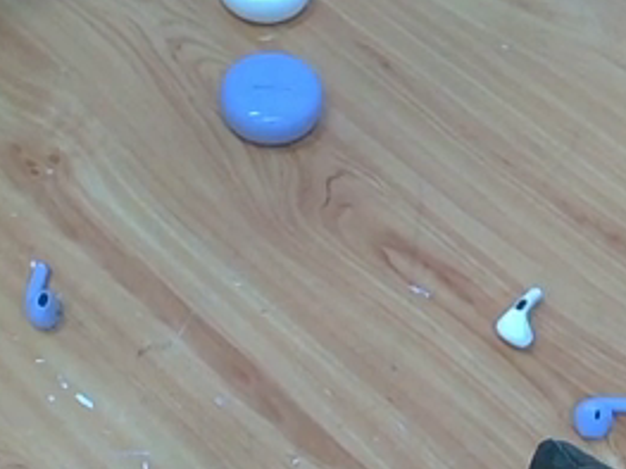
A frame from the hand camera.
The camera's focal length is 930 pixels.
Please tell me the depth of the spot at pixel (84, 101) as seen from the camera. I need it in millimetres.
458 mm or so.
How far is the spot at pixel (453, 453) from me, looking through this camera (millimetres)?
Close to 370 mm.
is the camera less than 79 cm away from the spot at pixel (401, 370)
Yep
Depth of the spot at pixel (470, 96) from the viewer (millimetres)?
Looks like 484 mm.
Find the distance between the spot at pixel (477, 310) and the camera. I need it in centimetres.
Roughly 41.0 cm.
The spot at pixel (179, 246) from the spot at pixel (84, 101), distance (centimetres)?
9.7 cm
